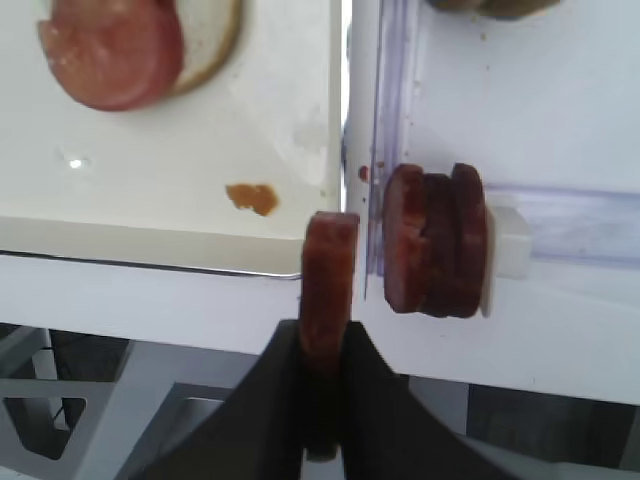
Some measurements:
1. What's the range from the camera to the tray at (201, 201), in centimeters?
Approximately 24.4 centimeters.
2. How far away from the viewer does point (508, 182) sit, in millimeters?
Approximately 220 millimeters.
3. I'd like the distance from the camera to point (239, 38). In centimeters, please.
Approximately 21.4 centimeters.
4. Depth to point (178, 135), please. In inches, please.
Approximately 9.2 inches.
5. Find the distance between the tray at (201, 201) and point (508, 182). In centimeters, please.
Approximately 14.6 centimeters.
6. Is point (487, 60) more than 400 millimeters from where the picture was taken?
No.
